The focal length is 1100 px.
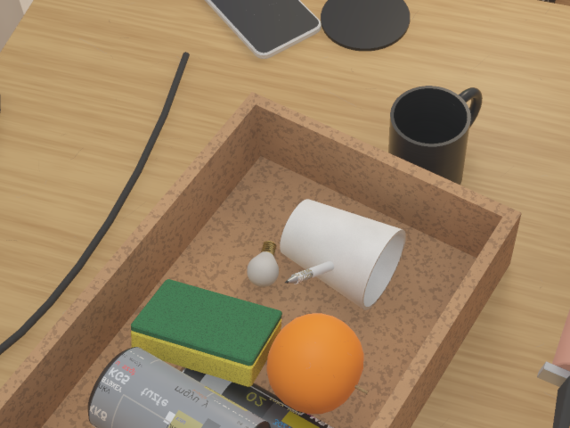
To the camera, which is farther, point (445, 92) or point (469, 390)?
point (445, 92)

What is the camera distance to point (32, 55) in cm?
111.5

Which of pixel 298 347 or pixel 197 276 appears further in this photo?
pixel 197 276

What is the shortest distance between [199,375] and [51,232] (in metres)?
0.236

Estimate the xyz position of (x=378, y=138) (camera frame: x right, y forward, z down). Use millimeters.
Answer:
(88, 1032, -71)

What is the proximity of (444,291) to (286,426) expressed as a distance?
203mm

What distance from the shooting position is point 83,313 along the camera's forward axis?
0.850m

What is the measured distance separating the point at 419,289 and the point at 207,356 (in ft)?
0.687

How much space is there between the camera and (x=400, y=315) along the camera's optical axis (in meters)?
0.916

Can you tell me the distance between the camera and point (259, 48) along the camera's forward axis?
109.6 cm

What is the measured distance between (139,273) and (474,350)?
0.925 ft

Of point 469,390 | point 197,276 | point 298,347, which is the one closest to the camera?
point 298,347

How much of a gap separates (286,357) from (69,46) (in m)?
0.482

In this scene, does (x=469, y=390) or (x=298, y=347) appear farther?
(x=469, y=390)

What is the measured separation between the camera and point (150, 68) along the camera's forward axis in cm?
109.8

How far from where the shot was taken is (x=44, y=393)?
0.850 metres

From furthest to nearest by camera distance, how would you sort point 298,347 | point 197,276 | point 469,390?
point 197,276 → point 469,390 → point 298,347

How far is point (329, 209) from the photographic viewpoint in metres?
0.907

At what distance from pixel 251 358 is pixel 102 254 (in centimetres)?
22.2

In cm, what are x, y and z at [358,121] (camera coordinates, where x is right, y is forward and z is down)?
(7.0, 104.5, -8.8)

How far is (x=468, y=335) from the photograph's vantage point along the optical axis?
0.906m

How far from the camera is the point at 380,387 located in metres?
0.878

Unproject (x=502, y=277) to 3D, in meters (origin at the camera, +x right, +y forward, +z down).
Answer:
(0.185, 0.937, 0.054)
